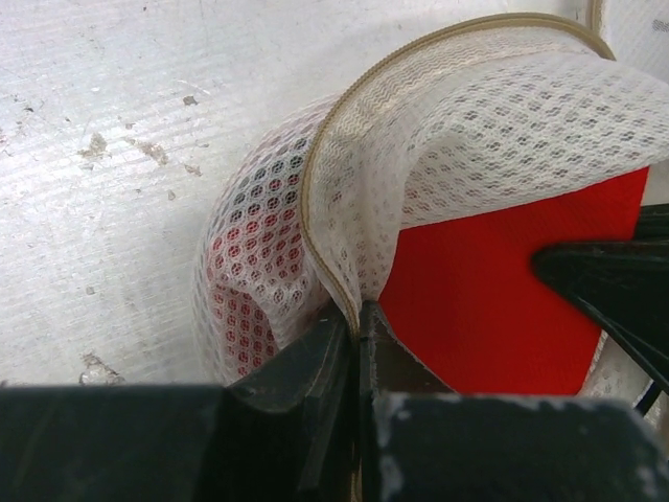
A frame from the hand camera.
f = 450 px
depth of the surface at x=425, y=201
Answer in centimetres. 13.0 cm
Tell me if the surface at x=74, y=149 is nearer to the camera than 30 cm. Yes
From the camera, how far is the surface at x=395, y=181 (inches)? 5.0 in
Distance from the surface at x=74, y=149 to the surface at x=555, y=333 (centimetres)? 16.6 cm
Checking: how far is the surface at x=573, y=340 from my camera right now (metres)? 0.146 m
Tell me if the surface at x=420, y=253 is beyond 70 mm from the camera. Yes
